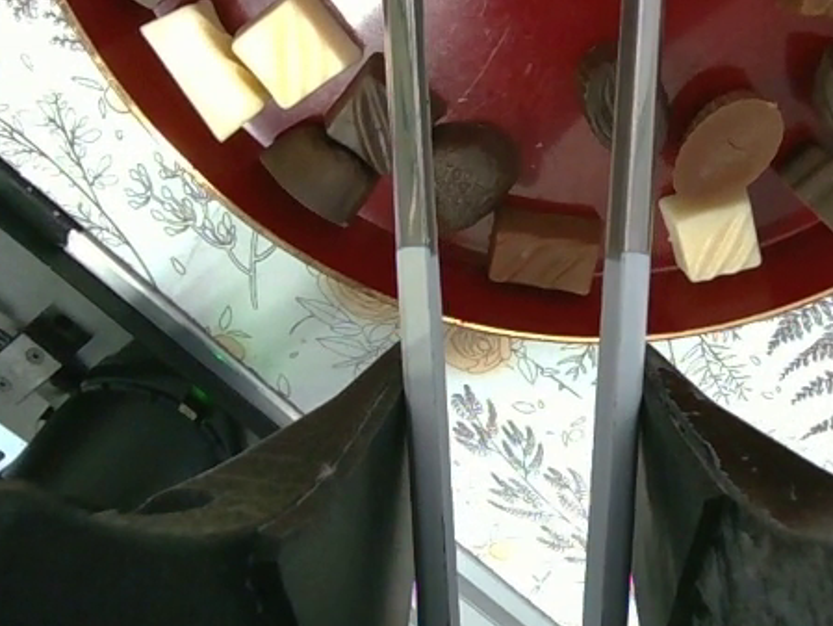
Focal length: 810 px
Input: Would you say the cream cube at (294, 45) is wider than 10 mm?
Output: Yes
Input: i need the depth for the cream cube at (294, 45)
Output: Approximately 21.9 cm
